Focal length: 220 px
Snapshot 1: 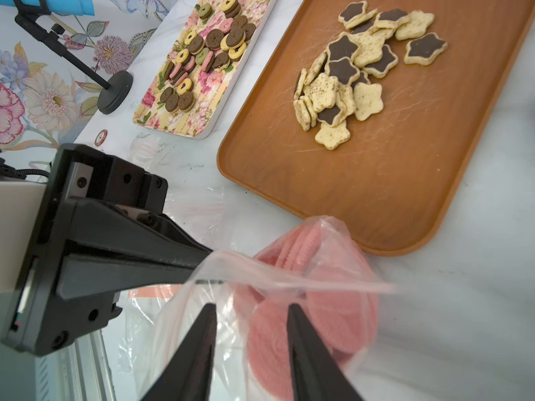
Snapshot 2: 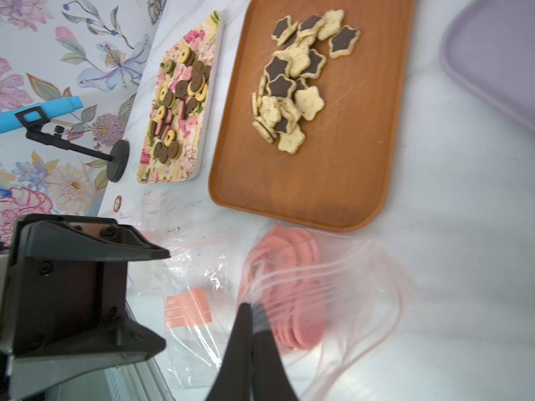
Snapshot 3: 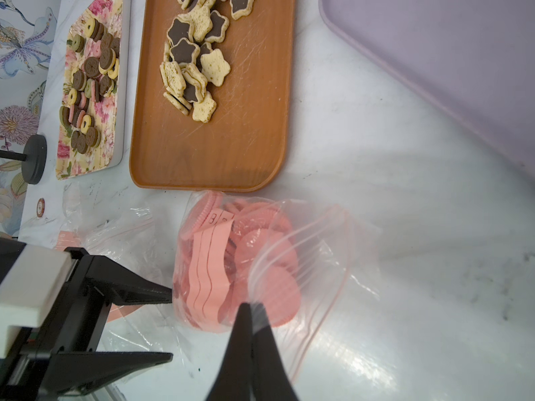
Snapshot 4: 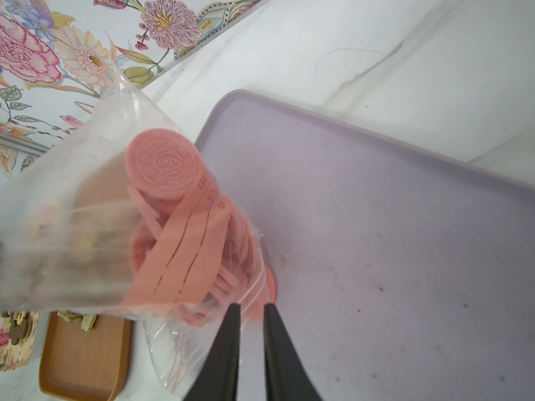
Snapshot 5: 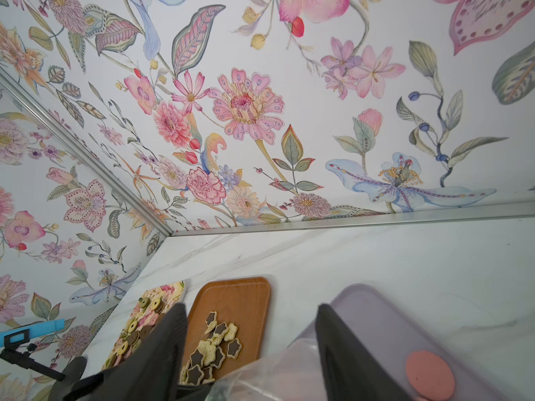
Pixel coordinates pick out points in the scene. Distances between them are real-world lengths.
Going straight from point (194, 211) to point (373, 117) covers 60 centimetres.
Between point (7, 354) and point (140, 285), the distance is 33 centimetres.
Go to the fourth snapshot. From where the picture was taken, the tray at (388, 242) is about 14 centimetres away.
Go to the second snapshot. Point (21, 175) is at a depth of 52 centimetres.
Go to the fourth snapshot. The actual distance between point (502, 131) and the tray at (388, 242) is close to 8 centimetres.
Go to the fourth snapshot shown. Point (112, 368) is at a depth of 25 centimetres.
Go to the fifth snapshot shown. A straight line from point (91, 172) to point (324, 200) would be 84 centimetres long.
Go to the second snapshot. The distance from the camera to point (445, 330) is 16 centimetres.
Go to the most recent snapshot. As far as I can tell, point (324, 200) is 51 centimetres from the camera.
